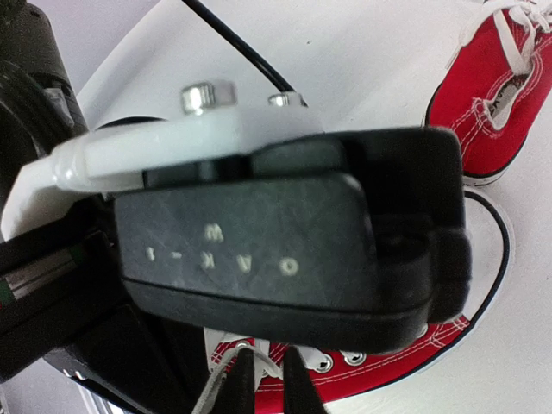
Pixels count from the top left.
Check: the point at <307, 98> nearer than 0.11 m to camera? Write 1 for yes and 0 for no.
0
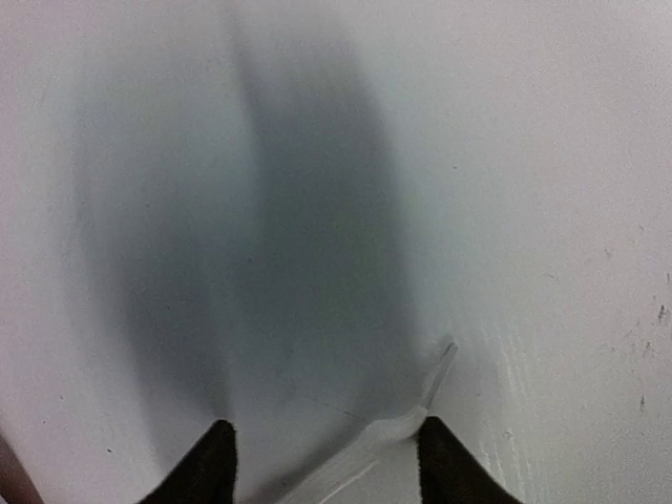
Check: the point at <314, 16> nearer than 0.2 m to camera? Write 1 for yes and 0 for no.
1
